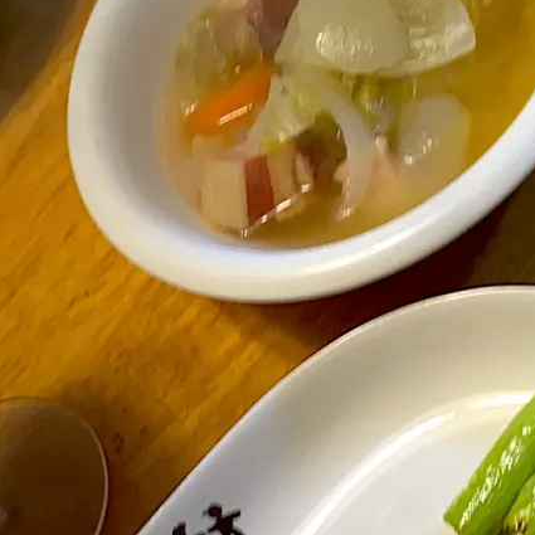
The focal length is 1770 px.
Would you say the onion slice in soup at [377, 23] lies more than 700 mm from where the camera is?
Nope

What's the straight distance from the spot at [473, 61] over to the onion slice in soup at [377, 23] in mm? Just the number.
27

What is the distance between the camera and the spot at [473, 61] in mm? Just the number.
470

